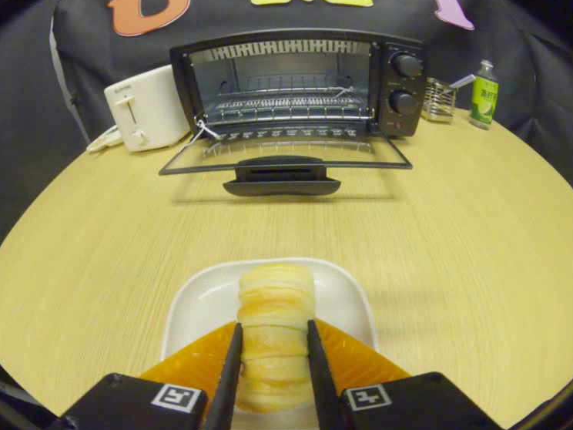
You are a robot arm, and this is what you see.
Operator: Let me know the depth of the white toaster at (147, 109).
Options: 30.6 cm | 15.4 cm | 21.7 cm | 10.9 cm
Robot: 30.6 cm
Operator: What is the depth value of the bench at (432, 254)?
Options: 18.6 cm | 12.9 cm
Robot: 18.6 cm
Operator: Along the viewing direction, how far away is the long pastry roll at (276, 309)?
Options: 12.8 cm | 8.6 cm
Robot: 12.8 cm
Operator: How far into the scene is the white plate at (343, 288), counting from the camera?
Options: 16.7 cm | 24.6 cm
Robot: 16.7 cm
Operator: Which is closer: the spot at pixel (430, 196), the spot at pixel (128, 65)?
Options: the spot at pixel (430, 196) | the spot at pixel (128, 65)
Robot: the spot at pixel (430, 196)
Operator: How much farther from the camera is the spot at pixel (481, 264) than the spot at pixel (440, 367)?
Options: 6.1 cm | 10.4 cm | 17.7 cm | 30.1 cm
Robot: 6.1 cm
Operator: How far is the long pastry roll at (276, 309) located from the white plate at (343, 288)?
Options: 3.9 cm | 6.1 cm | 9.3 cm
Robot: 6.1 cm
